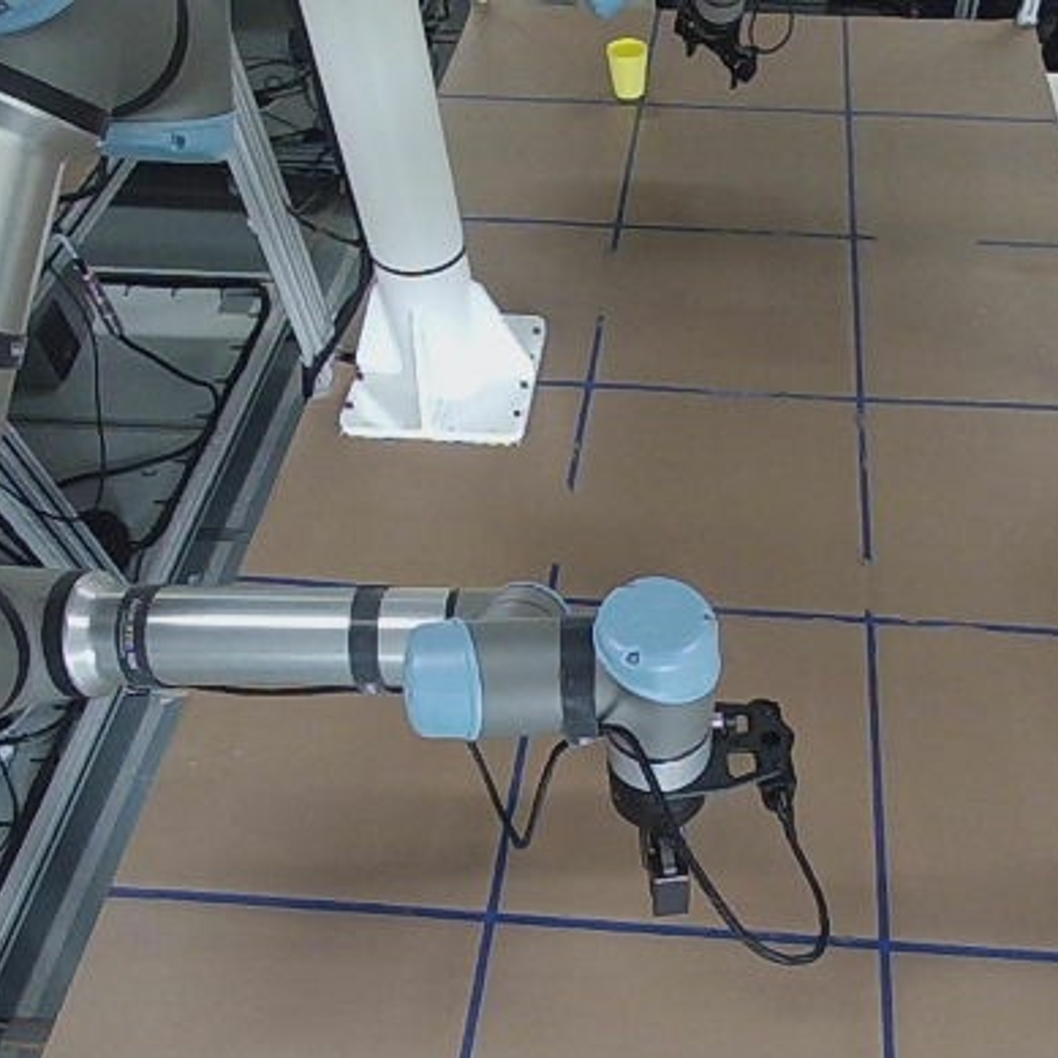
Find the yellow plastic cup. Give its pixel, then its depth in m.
(629, 55), 1.924 m
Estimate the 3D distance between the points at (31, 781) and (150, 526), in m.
0.649
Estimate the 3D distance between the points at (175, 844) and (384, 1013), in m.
0.304
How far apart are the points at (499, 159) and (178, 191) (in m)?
1.998
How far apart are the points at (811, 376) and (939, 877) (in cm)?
78.9
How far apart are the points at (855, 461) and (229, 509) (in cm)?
171.9
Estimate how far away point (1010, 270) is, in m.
1.639
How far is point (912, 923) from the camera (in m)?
1.020
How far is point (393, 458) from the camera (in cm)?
139.9
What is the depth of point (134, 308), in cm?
274.2
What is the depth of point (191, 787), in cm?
110.2
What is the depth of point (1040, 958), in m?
1.001
